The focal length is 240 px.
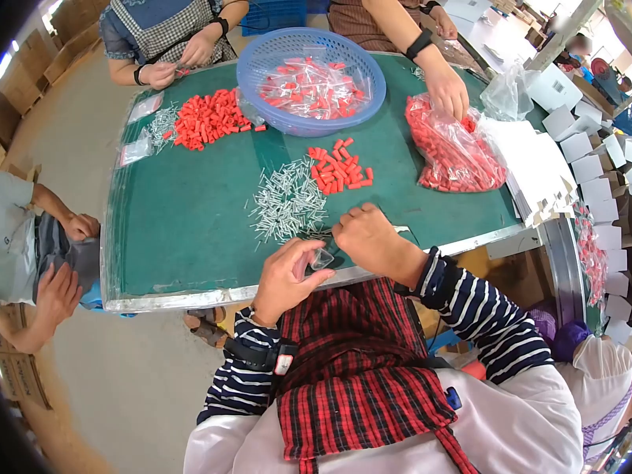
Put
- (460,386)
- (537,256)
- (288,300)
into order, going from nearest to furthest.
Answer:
(460,386), (288,300), (537,256)

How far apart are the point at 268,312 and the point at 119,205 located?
1.314ft

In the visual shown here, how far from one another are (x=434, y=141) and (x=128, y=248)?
0.651 meters

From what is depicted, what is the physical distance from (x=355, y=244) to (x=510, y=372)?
26.0 centimetres

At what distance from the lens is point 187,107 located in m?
0.431

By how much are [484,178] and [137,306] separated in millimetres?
732

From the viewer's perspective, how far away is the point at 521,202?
1.337 feet

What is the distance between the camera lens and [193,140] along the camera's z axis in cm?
42.1

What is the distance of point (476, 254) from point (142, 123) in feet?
5.584

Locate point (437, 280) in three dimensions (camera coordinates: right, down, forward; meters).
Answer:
(0.146, 0.054, 0.263)

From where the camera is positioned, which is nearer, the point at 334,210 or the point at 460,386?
the point at 460,386

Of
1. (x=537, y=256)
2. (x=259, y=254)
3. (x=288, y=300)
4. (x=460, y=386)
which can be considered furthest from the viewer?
(x=537, y=256)

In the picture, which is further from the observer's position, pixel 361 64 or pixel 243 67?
pixel 361 64

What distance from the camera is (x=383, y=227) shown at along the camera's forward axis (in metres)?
0.307

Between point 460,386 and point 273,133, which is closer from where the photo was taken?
point 460,386

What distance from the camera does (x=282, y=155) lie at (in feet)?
1.431

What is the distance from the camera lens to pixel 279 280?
316 mm

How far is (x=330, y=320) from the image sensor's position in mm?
484

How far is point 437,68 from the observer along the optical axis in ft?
1.201

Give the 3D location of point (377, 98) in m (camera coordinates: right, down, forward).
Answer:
(0.111, -0.258, 0.389)

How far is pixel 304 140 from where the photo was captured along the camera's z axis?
1.465 feet

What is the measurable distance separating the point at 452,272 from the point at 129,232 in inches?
21.86

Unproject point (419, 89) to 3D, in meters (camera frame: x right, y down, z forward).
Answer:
(0.268, -0.392, 0.512)
